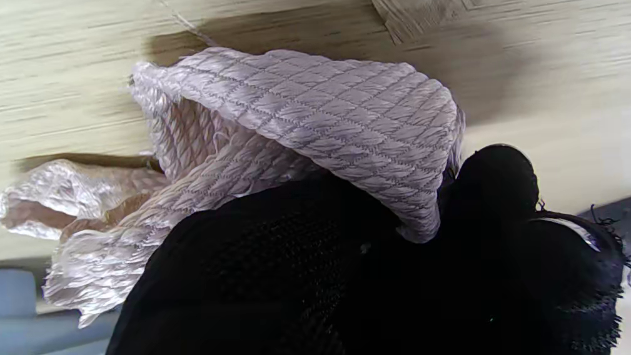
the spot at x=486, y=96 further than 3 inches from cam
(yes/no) yes
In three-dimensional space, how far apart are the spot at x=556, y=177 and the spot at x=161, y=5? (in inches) 11.7 inches
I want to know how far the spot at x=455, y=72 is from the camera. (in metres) 0.097 metres
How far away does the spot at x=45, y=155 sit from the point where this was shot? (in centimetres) 11.5 centimetres
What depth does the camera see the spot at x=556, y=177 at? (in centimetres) 26.1 centimetres
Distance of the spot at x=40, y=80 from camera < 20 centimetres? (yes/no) yes
